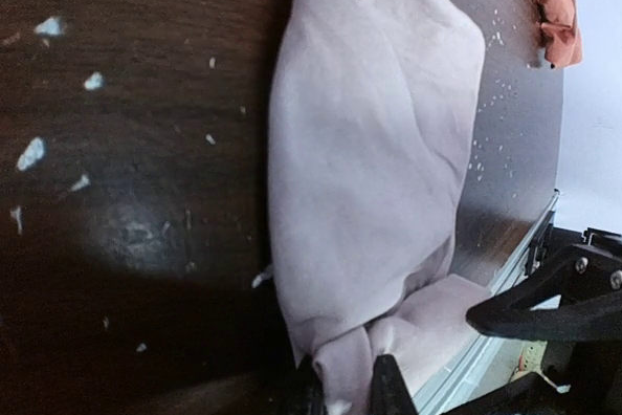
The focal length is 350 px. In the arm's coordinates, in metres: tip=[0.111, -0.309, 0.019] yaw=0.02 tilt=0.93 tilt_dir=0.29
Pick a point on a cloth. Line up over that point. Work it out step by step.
Cloth: pixel (375, 85)
Spot straight below the gripper: (314, 351)
Gap right in the picture: about 0.012 m
Gap up in the picture: about 0.078 m
Picture right, in the arm's axes = (cos(yaw), sin(yaw)) = (cos(0.02), sin(0.02)) = (1.000, 0.020)
Picture up, in the arm's axes = (-sin(yaw), cos(yaw)) = (-0.020, 1.000)
Move = gap right * picture right + gap up * picture up = 0.012 * (1.000, 0.020) + 0.078 * (-0.020, 1.000) = (0.010, 0.078) m
New position = tip + move = (0.111, -0.309) + (0.010, 0.078) = (0.121, -0.231) m
Length of the move = sqrt(0.010^2 + 0.078^2) = 0.079 m
Lined up before the move (within 0.02 m)? 0.079 >= 0.02, so no
